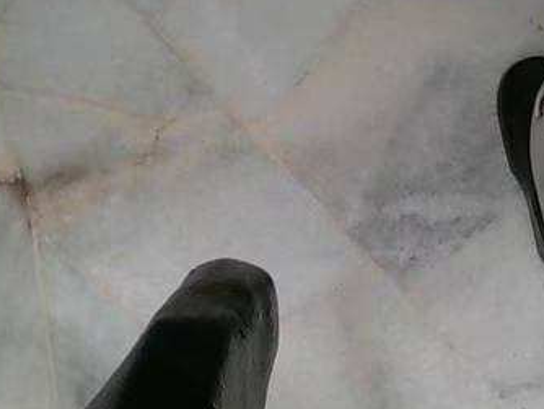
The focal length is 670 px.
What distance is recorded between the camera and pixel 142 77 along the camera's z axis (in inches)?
25.88

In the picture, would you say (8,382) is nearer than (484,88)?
No

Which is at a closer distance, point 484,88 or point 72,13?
point 484,88

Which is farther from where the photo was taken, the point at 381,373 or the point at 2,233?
the point at 2,233

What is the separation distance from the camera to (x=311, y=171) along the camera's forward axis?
0.623 m

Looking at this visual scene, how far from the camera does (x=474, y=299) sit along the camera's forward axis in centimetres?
59.5

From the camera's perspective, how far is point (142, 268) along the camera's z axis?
0.688 meters

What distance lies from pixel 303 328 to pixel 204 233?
133 millimetres

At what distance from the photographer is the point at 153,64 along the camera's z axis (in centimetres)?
65.2

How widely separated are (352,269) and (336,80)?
17.5 cm

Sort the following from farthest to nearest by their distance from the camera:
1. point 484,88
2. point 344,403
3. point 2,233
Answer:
point 2,233 > point 344,403 > point 484,88

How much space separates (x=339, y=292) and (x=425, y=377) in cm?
11.7

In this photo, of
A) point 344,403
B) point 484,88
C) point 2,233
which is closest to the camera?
point 484,88

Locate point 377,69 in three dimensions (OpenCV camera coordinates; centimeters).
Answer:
(9.5, -12.0, 59.2)

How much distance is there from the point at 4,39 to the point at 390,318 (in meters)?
0.457

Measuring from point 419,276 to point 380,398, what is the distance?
131 mm

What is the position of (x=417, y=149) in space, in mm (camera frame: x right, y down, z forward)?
(132, -50, 591)

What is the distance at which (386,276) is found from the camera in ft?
2.022

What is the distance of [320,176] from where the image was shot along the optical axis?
0.621 metres

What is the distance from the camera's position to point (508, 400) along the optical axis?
0.598 meters

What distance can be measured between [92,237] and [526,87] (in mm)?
444

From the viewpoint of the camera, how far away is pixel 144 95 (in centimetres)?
65.9

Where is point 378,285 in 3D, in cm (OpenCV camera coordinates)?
(10.2, 7.8, 62.0)
